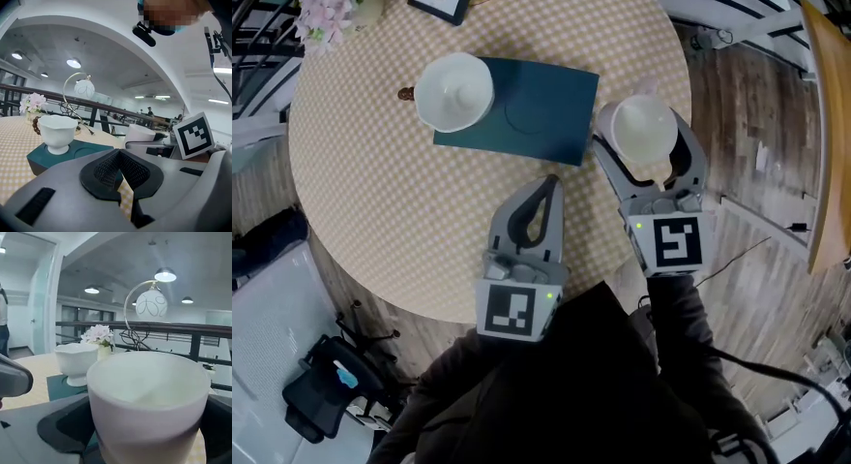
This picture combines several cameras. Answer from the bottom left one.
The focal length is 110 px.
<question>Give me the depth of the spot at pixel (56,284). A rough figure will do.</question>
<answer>Roughly 1.7 meters</answer>
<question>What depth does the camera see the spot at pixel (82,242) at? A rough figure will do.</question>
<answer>Roughly 1.3 meters</answer>
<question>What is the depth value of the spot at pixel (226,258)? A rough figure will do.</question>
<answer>Roughly 1.6 meters</answer>
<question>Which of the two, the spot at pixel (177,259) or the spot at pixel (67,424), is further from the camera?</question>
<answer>The spot at pixel (177,259)</answer>
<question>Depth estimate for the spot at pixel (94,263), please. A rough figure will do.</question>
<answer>Roughly 3.3 meters</answer>
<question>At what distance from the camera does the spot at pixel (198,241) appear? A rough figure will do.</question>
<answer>Roughly 1.5 meters</answer>
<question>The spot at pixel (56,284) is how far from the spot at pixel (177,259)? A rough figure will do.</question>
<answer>Roughly 3.1 meters</answer>
